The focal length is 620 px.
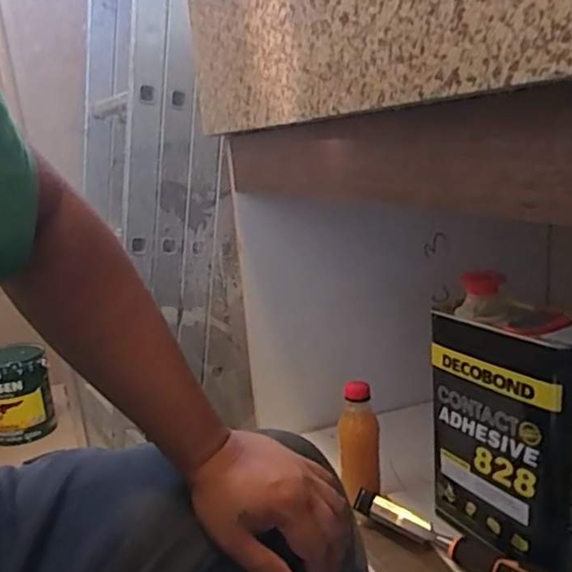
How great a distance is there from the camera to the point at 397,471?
91.5 cm

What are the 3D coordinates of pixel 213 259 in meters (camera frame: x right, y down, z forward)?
(-0.116, -0.040, 0.975)

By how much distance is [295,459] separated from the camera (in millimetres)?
486

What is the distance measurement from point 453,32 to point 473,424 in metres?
0.384

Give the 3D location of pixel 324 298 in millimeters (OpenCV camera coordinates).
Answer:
(62, 23, 1032)

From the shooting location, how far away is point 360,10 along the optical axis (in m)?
0.467

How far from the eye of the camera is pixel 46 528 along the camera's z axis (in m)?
0.434

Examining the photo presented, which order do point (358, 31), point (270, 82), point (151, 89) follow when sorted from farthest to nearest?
point (151, 89) > point (270, 82) > point (358, 31)

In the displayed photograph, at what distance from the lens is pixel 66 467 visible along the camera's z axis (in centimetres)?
48.8

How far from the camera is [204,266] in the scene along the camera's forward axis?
97.6cm

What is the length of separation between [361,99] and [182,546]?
360 mm

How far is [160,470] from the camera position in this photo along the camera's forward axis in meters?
0.497

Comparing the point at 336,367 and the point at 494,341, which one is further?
the point at 336,367

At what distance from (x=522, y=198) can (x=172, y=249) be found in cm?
66.0

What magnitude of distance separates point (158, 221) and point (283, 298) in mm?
241

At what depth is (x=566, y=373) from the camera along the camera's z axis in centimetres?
52.7

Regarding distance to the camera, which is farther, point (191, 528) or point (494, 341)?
point (494, 341)

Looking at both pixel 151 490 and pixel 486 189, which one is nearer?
pixel 486 189

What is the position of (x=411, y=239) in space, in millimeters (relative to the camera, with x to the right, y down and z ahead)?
(200, -72, 1029)

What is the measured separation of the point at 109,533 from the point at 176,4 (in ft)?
3.359

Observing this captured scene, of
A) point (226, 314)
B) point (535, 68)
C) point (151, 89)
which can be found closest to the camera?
point (535, 68)

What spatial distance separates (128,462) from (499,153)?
0.365 metres

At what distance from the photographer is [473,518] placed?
64.0 cm
